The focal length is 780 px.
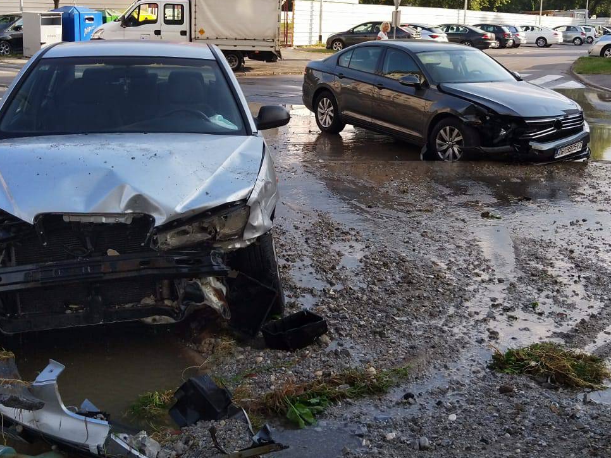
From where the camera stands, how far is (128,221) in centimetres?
390

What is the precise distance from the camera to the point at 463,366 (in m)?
4.34

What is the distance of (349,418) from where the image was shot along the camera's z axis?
377 cm

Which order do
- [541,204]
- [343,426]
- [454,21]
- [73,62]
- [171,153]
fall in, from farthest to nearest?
[454,21], [541,204], [73,62], [171,153], [343,426]

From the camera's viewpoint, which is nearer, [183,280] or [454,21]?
[183,280]

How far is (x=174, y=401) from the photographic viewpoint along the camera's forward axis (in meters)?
3.84

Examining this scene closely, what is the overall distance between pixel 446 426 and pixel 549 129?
22.3 ft

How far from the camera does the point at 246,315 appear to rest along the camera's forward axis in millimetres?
4577

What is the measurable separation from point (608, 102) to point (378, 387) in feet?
55.3

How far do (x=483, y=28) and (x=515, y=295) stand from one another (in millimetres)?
48907

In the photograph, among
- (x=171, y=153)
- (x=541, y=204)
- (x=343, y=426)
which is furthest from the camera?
(x=541, y=204)

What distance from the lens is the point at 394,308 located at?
16.8ft

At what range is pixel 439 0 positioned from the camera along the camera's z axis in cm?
6841

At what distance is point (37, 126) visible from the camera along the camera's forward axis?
16.7 feet

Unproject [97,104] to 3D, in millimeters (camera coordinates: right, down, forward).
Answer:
(-1427, -860, 5336)

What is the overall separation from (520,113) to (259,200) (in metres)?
6.11

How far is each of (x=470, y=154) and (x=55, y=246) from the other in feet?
22.3

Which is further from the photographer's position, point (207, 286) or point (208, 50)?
point (208, 50)

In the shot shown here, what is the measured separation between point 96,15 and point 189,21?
13.7 ft

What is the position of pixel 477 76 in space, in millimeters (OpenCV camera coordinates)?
(2380, -2109, 10559)

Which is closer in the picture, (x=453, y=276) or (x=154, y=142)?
(x=154, y=142)

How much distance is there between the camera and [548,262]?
242 inches

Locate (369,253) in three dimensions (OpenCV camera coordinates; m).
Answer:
(0.51, 0.19, 6.29)
